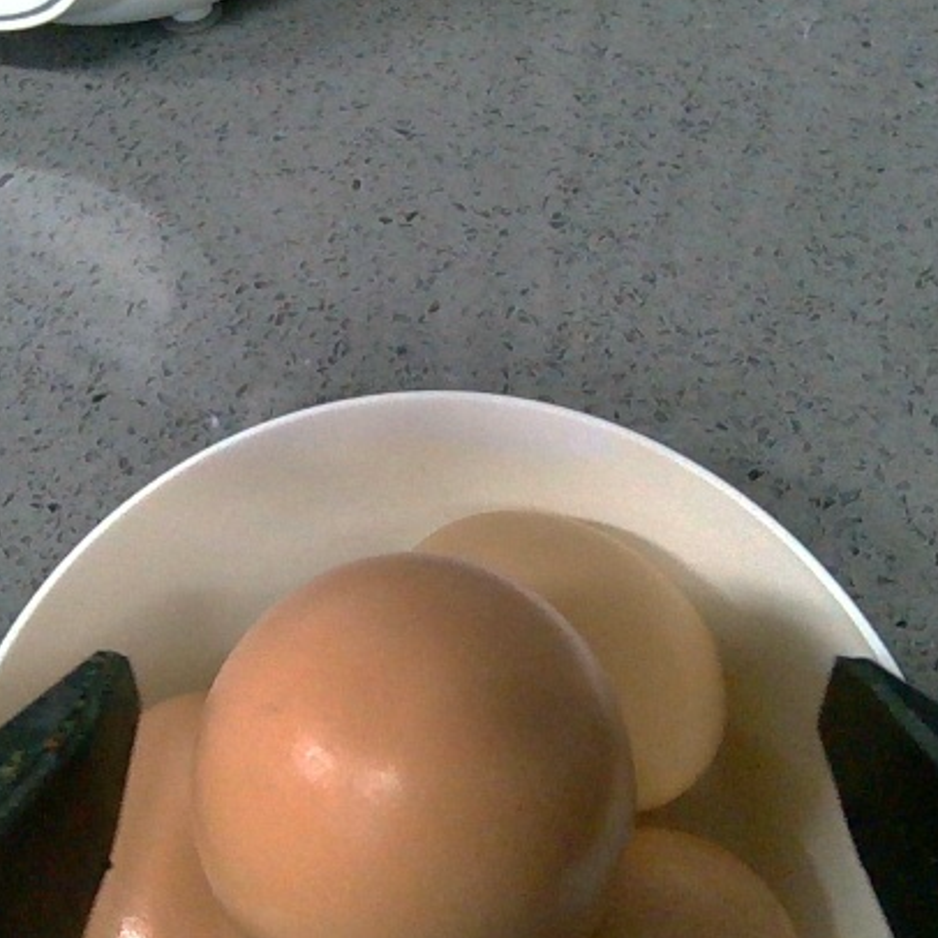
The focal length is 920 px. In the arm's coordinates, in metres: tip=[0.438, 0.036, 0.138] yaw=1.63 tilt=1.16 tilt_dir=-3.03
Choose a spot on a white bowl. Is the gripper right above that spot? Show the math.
White bowl: at (340, 453)
Spot straight below the gripper: (462, 681)
Error right in the picture ≈ -0.017 m
Error up in the picture ≈ 0.042 m
Picture right, in the arm's axes = (cos(yaw), sin(yaw)) = (cos(1.63), sin(1.63)) = (-0.059, 0.998)
Picture up, in the arm's axes = (-sin(yaw), cos(yaw)) = (-0.998, -0.059)
Move = error right × picture right + error up × picture up = -0.017 × (-0.059, 0.998) + 0.042 × (-0.998, -0.059) = (-0.041, -0.019) m
New position = tip + move = (0.438, 0.036) + (-0.041, -0.019) = (0.397, 0.017) m
Distance to move = √((-0.041)² + (-0.019)²) = 0.045 m
Lined up (within 0.02 m)? 0.045 ≥ 0.02, so no
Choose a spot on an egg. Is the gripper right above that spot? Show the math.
Egg: at (410, 779)
Spot straight below the gripper: (462, 681)
Error right in the picture ≈ -0.004 m
Error up in the picture ≈ -0.018 m
Picture right, in the arm's axes = (cos(yaw), sin(yaw)) = (cos(1.63), sin(1.63)) = (-0.059, 0.998)
Picture up, in the arm's axes = (-sin(yaw), cos(yaw)) = (-0.998, -0.059)
Move = error right × picture right + error up × picture up = -0.004 × (-0.059, 0.998) + (-0.018) × (-0.998, -0.059) = (0.018, -0.003) m
New position = tip + move = (0.438, 0.036) + (0.018, -0.003) = (0.456, 0.033) m
Distance to move = √(0.018² + (-0.003)²) = 0.018 m
Lined up (within 0.02 m)? 0.018 < 0.02, so yes
